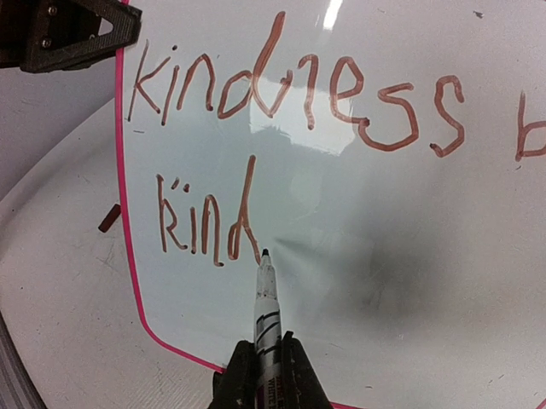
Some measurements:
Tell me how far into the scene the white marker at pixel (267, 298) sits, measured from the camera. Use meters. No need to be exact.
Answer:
Approximately 0.11 m
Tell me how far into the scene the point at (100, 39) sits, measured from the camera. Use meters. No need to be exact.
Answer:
Approximately 0.13 m
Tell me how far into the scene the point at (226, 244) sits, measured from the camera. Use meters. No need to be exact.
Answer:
Approximately 0.16 m
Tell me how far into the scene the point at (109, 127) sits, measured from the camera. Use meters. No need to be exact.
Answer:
Approximately 0.51 m
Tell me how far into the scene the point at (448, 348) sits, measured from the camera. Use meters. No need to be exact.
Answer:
Approximately 0.14 m
